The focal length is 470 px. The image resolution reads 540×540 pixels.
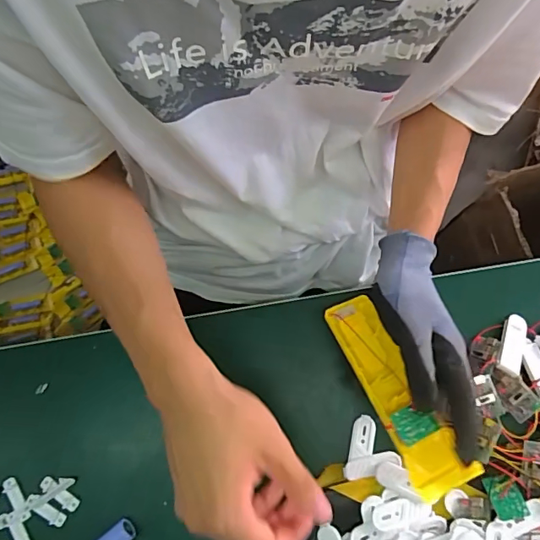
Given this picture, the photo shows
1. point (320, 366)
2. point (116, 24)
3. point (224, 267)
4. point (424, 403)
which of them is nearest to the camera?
point (116, 24)

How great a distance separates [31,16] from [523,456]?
46.6cm

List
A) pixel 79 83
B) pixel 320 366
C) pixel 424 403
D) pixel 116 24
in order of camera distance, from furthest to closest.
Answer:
pixel 320 366 > pixel 424 403 > pixel 79 83 > pixel 116 24

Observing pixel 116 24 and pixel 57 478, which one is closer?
pixel 116 24

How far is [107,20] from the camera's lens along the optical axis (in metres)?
0.263

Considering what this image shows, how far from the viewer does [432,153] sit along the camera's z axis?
0.415 metres

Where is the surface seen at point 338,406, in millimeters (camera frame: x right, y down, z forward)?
(63, 124, 429)

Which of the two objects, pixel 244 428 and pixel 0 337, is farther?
pixel 0 337

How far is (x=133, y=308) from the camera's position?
1.195 feet

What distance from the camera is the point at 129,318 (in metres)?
0.366

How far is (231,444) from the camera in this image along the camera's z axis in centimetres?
31.6

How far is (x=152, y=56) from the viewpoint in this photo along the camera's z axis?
291 millimetres

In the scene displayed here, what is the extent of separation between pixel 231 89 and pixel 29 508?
1.250ft

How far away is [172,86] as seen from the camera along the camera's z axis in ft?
1.040

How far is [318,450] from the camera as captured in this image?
16.44 inches

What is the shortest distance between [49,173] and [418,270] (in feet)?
1.030

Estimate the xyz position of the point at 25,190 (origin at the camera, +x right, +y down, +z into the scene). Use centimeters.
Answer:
(-59.0, -19.5, 119.8)

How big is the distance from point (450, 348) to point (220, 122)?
0.248m

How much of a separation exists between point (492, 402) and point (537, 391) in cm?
4.7

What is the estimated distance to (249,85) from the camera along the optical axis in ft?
1.123

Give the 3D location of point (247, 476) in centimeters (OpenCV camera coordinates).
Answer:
(-1.4, 13.3, 31.2)

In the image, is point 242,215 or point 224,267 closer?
point 242,215

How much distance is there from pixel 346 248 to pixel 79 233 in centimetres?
28.8
